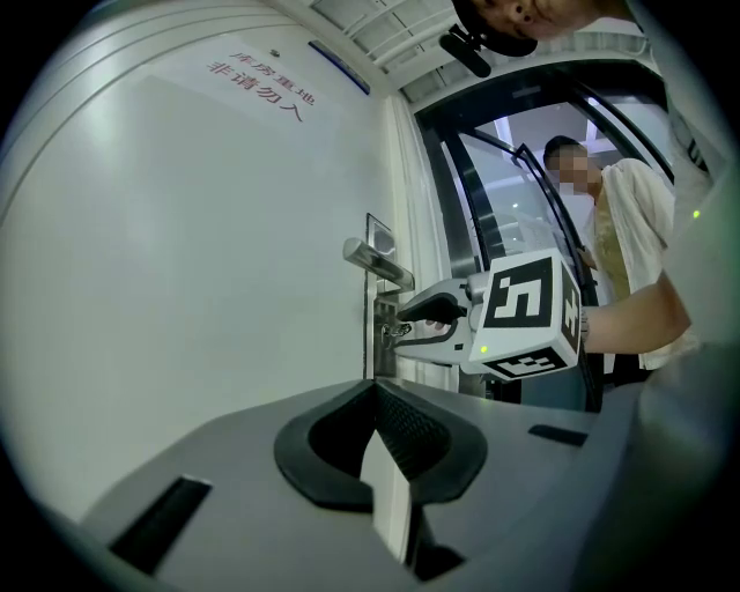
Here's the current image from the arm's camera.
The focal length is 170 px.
<question>I want to know how far point column 269, row 222 is from the camera.</question>
<answer>About 15.4 centimeters</answer>
<question>So how far is point column 296, row 261 from point column 296, row 217?</question>
<answer>About 5.3 centimeters</answer>
<question>Report the depth value at point column 237, row 402.</question>
<answer>About 10.8 centimeters</answer>
<question>Find the distance between point column 237, row 402 and point column 523, row 376.</question>
<answer>About 23.2 centimeters</answer>
<question>If you measured straight from point column 243, row 369 to point column 249, row 156 with a ruler, what would you get?</question>
<answer>About 21.2 centimeters</answer>
<question>Camera-to-point column 296, row 217 range?</question>
<answer>About 17.9 centimeters</answer>
<question>How far off is point column 523, row 376 from whoever took this picture?</question>
<answer>About 10.8 centimeters</answer>
